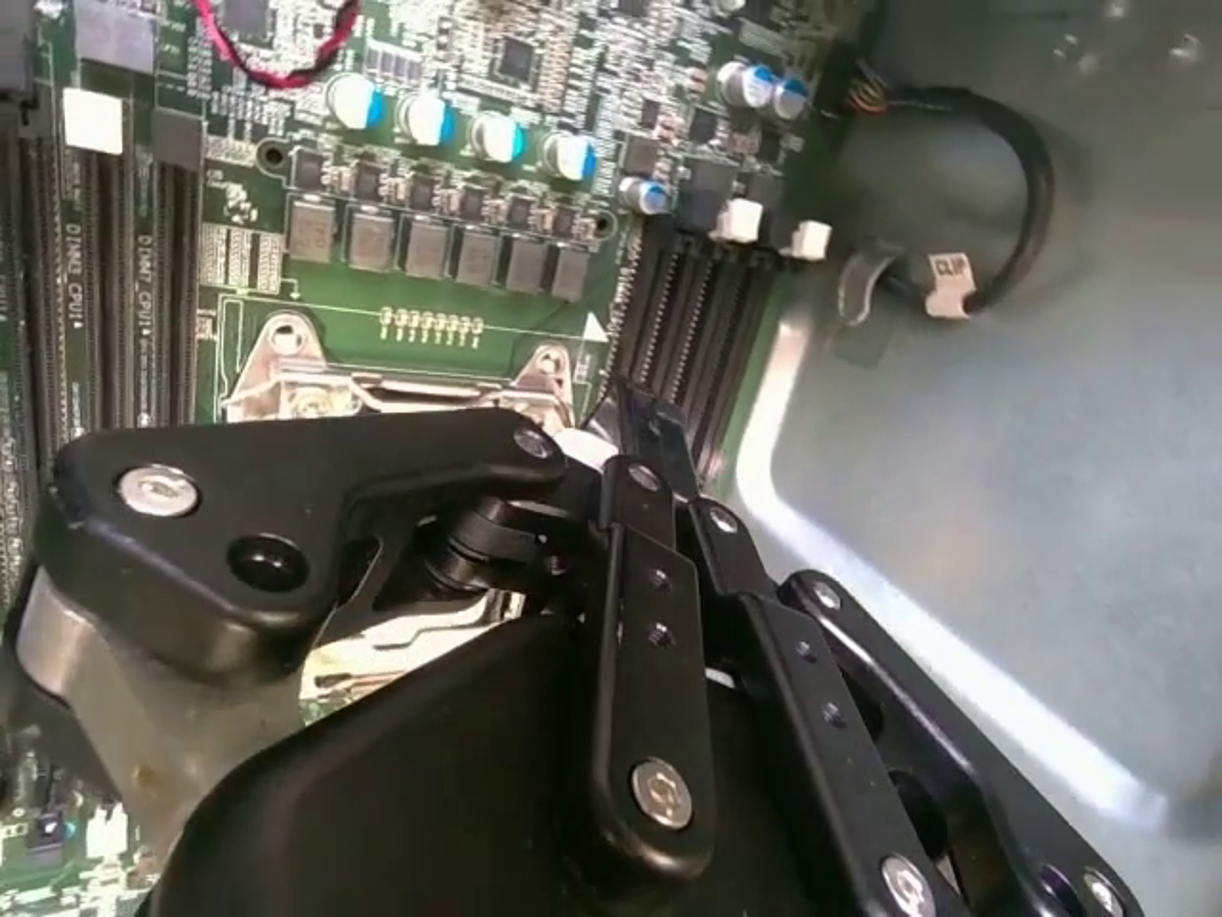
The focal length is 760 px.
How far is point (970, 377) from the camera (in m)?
0.158
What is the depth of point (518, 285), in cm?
15.5
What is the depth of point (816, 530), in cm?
19.3
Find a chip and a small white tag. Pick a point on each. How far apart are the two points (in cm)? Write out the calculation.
Chip: at (312, 220), depth ≈ 13.1 cm
Small white tag: at (951, 268), depth ≈ 15.6 cm
Gap across the image ≈ 12.3 cm
Depth gap = 15.6 − 13.1 = 2.5 cm
Straight-line distance = √(gap across the image² + depth gap²) = √(12.3² + 2.5²) = 12.6 cm
